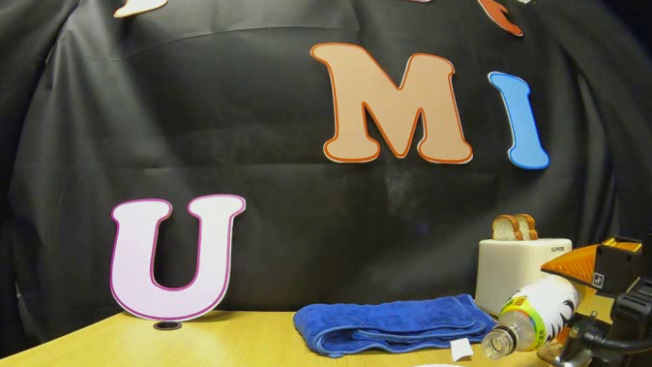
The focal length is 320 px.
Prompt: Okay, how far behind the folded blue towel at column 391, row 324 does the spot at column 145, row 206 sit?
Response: Relative to the folded blue towel at column 391, row 324, the spot at column 145, row 206 is further back by 0.192 metres.

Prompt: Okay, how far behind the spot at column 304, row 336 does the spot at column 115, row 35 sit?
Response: Relative to the spot at column 304, row 336, the spot at column 115, row 35 is further back by 0.328 metres.

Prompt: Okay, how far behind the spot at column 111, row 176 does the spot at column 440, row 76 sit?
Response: Relative to the spot at column 111, row 176, the spot at column 440, row 76 is further back by 0.125 metres.

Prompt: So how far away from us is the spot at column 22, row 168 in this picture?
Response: The camera is separated from the spot at column 22, row 168 by 0.615 metres.

